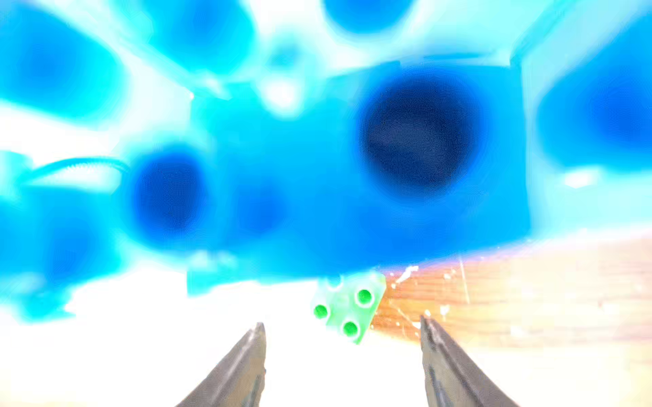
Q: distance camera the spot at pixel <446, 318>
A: 12.3 cm
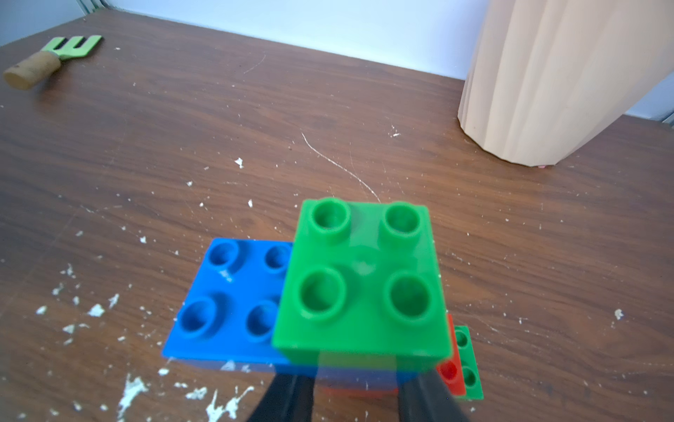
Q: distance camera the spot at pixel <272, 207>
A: 24.3 cm
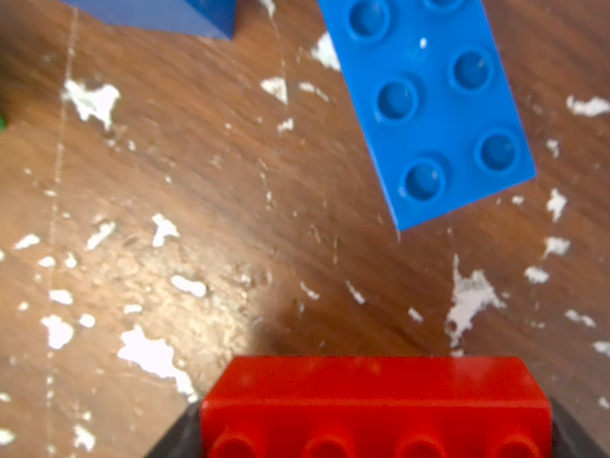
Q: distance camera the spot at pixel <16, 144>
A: 11.7 cm
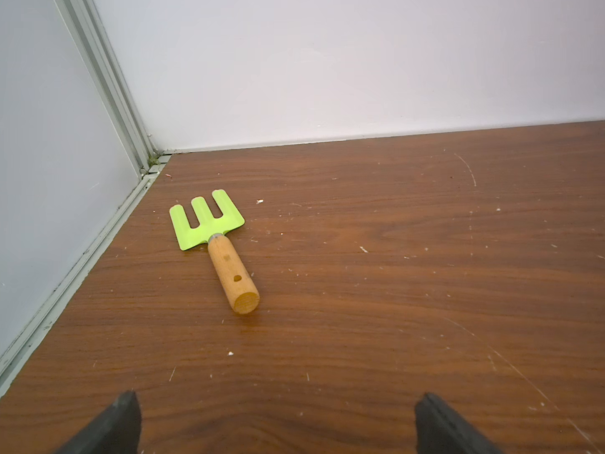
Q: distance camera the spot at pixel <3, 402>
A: 18.1 cm
